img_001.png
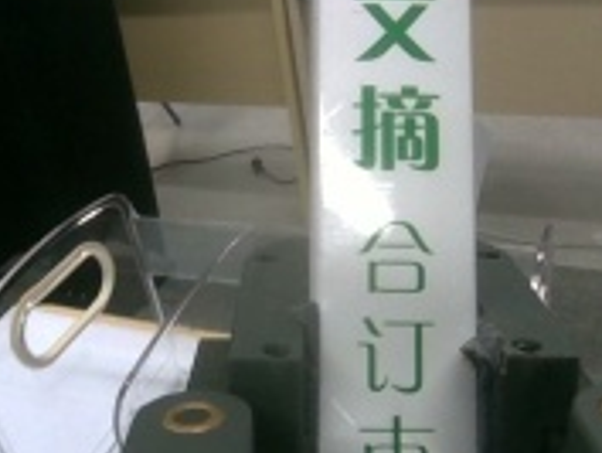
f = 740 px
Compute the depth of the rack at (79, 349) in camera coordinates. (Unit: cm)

40.2cm

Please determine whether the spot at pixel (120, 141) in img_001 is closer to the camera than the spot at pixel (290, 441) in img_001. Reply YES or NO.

NO

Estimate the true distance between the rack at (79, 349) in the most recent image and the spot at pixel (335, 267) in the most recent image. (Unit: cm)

34.6cm

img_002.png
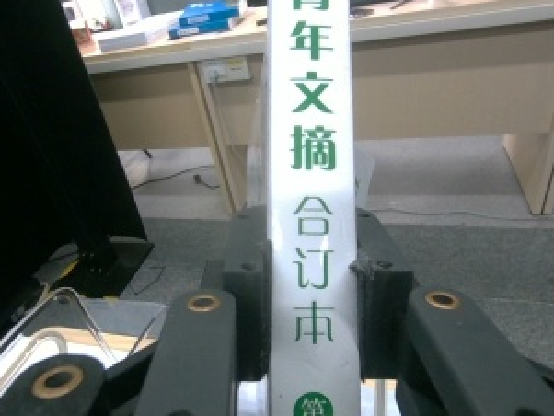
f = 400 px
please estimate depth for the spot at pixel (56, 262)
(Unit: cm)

160.8cm

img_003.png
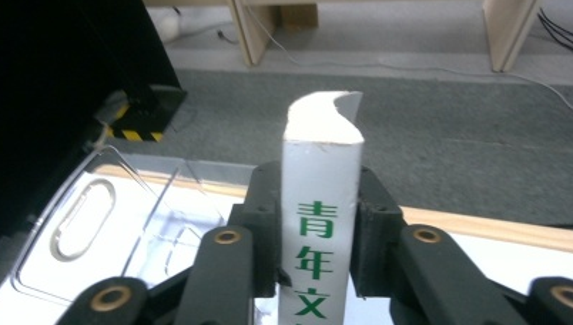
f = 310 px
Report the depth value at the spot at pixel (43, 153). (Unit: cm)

123.5cm

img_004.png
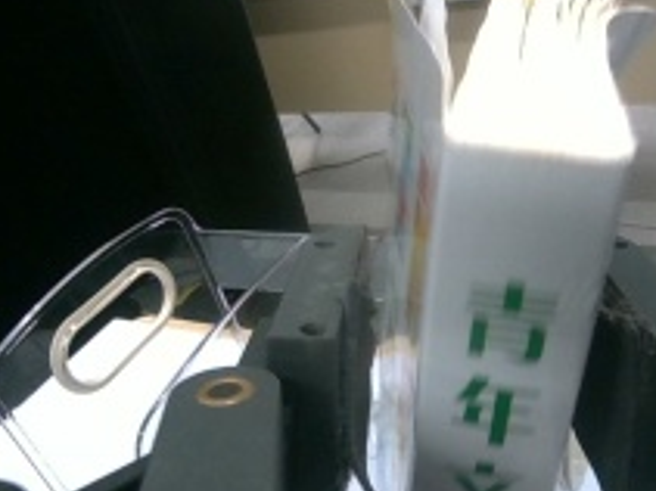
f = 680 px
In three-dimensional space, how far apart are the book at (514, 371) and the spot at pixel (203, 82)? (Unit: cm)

146.5cm

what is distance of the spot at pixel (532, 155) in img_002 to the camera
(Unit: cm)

147.0cm

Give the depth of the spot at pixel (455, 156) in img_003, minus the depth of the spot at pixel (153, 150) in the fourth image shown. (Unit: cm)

-43.7cm

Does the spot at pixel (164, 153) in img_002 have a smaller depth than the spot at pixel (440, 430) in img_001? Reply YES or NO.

NO

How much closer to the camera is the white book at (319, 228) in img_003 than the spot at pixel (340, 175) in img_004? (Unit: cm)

214.5cm

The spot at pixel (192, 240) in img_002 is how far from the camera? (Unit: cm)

164.4cm

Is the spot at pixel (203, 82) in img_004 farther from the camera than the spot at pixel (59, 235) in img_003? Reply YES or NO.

YES

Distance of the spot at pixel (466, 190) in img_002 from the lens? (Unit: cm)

165.3cm

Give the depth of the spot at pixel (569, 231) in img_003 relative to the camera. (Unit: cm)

32.7cm

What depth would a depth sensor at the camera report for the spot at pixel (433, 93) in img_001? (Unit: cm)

8.7cm

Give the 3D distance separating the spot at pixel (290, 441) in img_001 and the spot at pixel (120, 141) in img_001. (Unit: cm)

150.9cm

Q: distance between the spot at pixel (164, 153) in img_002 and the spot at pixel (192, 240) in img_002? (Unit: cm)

96.4cm

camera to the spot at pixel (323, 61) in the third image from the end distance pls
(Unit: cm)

9.1cm

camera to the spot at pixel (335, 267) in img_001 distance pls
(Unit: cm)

8.5cm

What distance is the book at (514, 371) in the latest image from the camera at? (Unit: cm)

7.3cm

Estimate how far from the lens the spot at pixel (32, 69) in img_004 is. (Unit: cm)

138.0cm

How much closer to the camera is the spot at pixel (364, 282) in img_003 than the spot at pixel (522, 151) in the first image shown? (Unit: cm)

203.4cm

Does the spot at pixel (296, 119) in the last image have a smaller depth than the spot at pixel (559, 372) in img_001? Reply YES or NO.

NO

